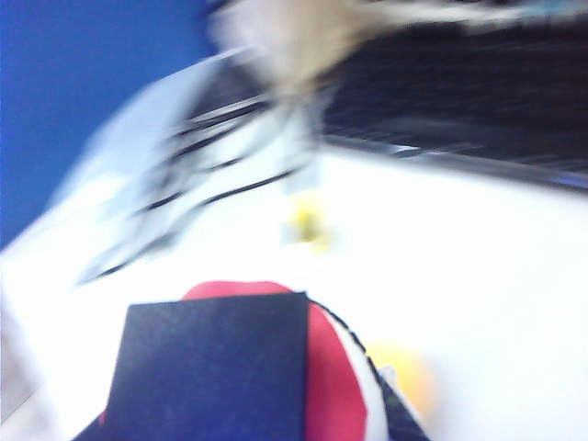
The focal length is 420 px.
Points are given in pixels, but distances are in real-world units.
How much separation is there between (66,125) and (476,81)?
0.428 metres

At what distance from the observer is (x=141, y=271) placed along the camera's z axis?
370 mm

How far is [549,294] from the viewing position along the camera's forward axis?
0.787ft

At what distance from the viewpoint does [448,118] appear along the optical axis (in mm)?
305

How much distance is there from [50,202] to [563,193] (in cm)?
51.3

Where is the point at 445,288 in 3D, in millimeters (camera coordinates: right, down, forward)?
(92, 44, 264)

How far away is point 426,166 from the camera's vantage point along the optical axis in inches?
13.03

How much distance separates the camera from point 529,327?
9.17 inches

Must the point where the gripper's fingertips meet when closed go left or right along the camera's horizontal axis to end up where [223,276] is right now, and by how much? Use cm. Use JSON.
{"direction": "left", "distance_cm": 5.2}

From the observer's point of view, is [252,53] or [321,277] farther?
[252,53]

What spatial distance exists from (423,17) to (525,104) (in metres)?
0.154

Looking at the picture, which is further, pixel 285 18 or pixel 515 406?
pixel 285 18

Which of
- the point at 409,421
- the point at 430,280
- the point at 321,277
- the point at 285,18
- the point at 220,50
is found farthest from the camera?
the point at 220,50

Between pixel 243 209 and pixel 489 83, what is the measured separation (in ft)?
0.720

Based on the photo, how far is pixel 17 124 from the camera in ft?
1.459

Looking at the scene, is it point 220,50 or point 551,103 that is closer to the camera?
point 551,103

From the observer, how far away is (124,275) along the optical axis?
1.232 ft

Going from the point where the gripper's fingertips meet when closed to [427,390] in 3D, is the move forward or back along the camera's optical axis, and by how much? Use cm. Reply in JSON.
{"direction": "forward", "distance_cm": 13.7}

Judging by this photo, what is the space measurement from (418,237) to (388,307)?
57 millimetres

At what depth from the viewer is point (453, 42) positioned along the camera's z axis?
343 mm

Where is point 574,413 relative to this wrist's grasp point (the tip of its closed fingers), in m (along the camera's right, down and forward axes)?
(0.143, 0.057, 0.106)

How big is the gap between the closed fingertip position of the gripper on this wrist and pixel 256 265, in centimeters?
23.4

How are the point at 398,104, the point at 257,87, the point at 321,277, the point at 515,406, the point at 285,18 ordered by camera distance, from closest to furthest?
the point at 515,406
the point at 321,277
the point at 398,104
the point at 285,18
the point at 257,87

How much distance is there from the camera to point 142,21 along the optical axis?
1.609ft

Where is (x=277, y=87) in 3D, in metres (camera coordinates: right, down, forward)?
(-0.024, -0.142, 0.452)

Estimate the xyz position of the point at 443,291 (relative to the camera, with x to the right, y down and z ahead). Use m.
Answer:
(0.091, 0.046, 0.263)

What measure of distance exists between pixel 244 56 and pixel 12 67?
0.782 feet
